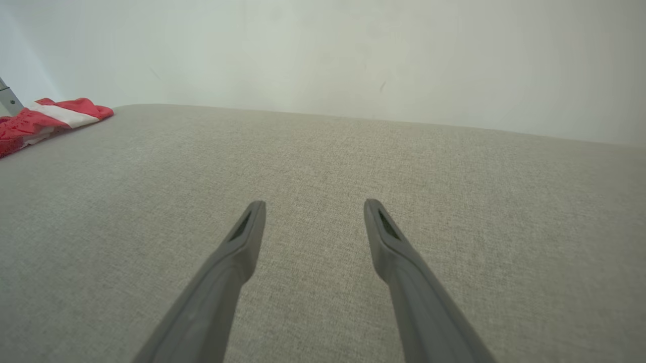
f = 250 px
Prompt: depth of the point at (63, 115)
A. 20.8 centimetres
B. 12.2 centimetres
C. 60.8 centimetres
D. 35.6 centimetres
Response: D

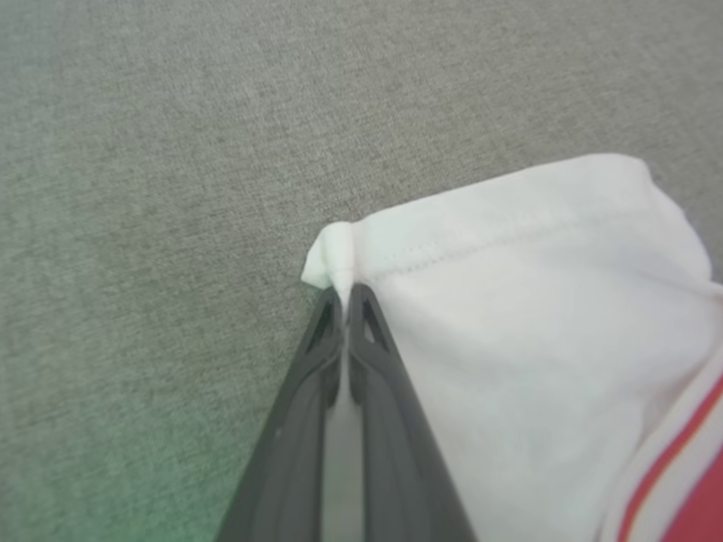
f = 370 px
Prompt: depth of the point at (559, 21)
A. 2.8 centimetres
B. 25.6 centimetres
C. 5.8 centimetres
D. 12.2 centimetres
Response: D

